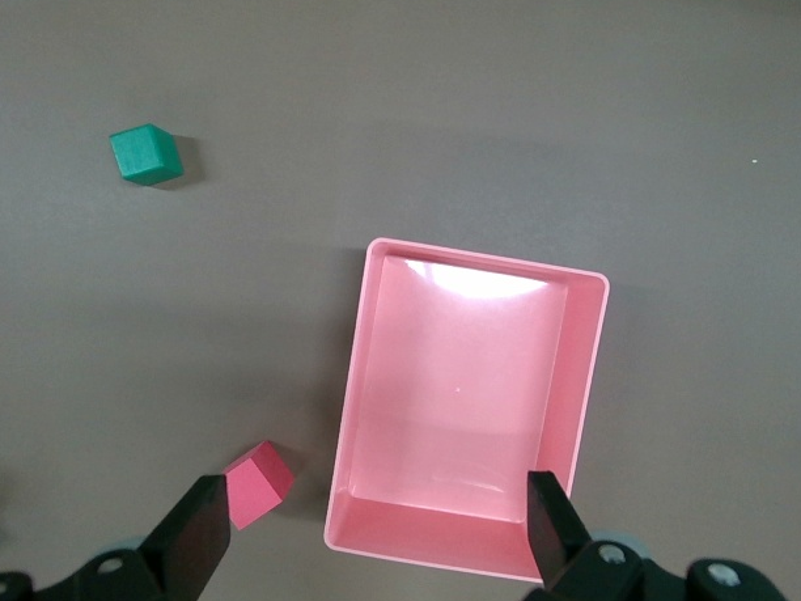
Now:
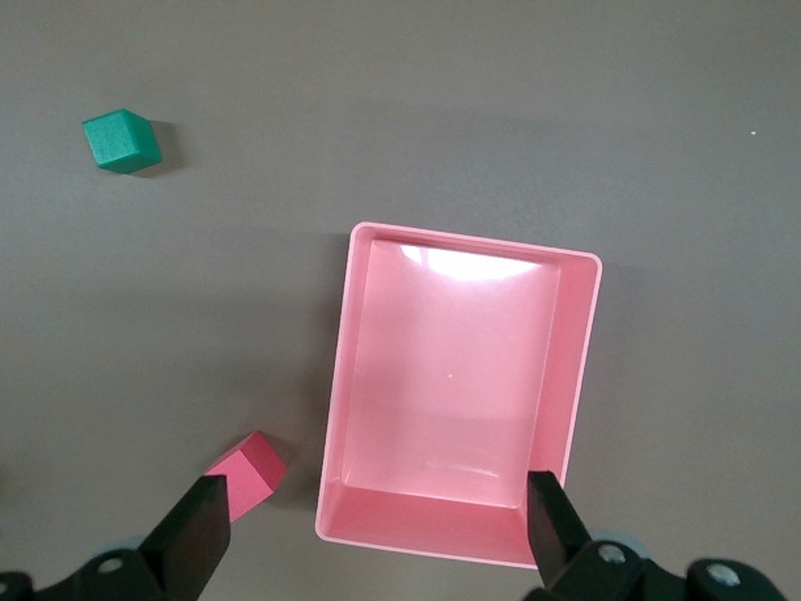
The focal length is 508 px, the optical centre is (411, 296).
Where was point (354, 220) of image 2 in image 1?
[368, 236]
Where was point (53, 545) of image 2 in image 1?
[60, 550]
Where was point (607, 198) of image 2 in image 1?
[614, 220]
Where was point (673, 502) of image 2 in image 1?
[675, 520]
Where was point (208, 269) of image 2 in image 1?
[225, 280]
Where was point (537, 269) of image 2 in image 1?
[545, 287]
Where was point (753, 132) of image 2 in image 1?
[754, 160]
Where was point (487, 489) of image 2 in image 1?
[492, 503]
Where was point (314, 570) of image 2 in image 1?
[319, 580]
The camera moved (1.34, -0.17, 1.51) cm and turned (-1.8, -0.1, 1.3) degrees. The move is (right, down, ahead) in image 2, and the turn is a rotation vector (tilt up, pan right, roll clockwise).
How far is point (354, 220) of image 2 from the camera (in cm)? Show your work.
In image 1: (368, 236)
Lens distortion: small
Corrected for the turn = (368, 236) rotated by (1.8, 0.1, -1.3) degrees = (367, 221)
Disparity in x = 367 − 354 = 13 px
Pixels from centre = 367 − 411 = -44 px
Depth = (focal length × move right − pixels from centre × move ahead) ÷ disparity = (508 × 1.34 − (-44) × 1.51) ÷ 13 = (680.72 − (-66.44)) ÷ 13 = 747.16 ÷ 13 = 57.5 cm
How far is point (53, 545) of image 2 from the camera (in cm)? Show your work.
In image 1: (60, 550)
Lens distortion: small
Corrected for the turn = (60, 550) rotated by (1.8, 0.1, -1.3) degrees = (72, 538)
Disparity in x = 72 − 53 = 19 px
Pixels from centre = 72 − 411 = -339 px
Depth = (focal length × move right − pixels from centre × move ahead) ÷ disparity = (508 × 1.34 − (-339) × 1.51) ÷ 19 = (680.72 − (-511.89)) ÷ 19 = 1192.61 ÷ 19 = 62.8 cm
